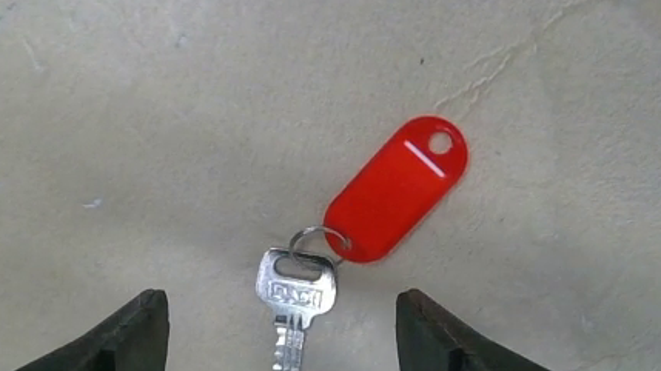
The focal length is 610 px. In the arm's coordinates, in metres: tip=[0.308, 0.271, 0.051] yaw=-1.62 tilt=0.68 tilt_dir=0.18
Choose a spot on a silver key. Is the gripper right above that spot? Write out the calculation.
Silver key: pixel (293, 299)
Where the gripper would land: (305, 262)
Offset right in the picture ≈ -0.003 m
Offset up in the picture ≈ -0.012 m
Picture right, in the arm's axes = (cos(yaw), sin(yaw)) = (cos(-1.62), sin(-1.62)) = (-0.049, -0.999)
Picture up, in the arm's axes = (-sin(yaw), cos(yaw)) = (0.999, -0.049)
Move = offset right * picture right + offset up * picture up = -0.003 * (-0.049, -0.999) + (-0.012) * (0.999, -0.049) = (-0.012, 0.004) m
New position = tip + move = (0.308, 0.271) + (-0.012, 0.004) = (0.296, 0.275) m
Distance to move = sqrt((-0.012)^2 + 0.004^2) = 0.013 m
Lined up (within 0.02 m)? 0.013 < 0.02, so yes
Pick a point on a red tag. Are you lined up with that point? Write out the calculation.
Red tag: pixel (396, 190)
Where the gripper would land: (305, 262)
Offset right in the picture ≈ 0.027 m
Offset up in the picture ≈ 0.023 m
Picture right, in the arm's axes = (cos(yaw), sin(yaw)) = (cos(-1.62), sin(-1.62)) = (-0.049, -0.999)
Picture up, in the arm's axes = (-sin(yaw), cos(yaw)) = (0.999, -0.049)
Move = offset right * picture right + offset up * picture up = 0.027 * (-0.049, -0.999) + 0.023 * (0.999, -0.049) = (0.022, -0.028) m
New position = tip + move = (0.308, 0.271) + (0.022, -0.028) = (0.330, 0.243) m
Distance to move = sqrt(0.022^2 + (-0.028)^2) = 0.036 m
Lined up (within 0.02 m)? 0.036 >= 0.02, so no
